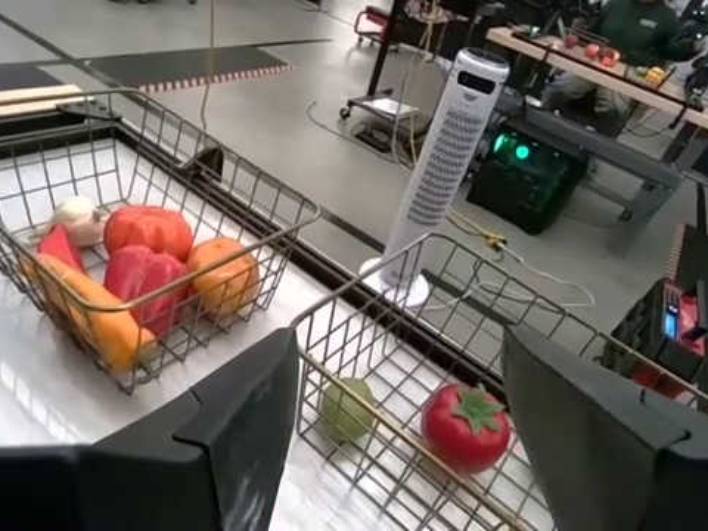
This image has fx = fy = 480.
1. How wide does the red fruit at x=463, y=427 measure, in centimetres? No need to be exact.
7 cm.
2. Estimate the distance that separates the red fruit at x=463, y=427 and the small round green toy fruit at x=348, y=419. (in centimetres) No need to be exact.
9 cm.
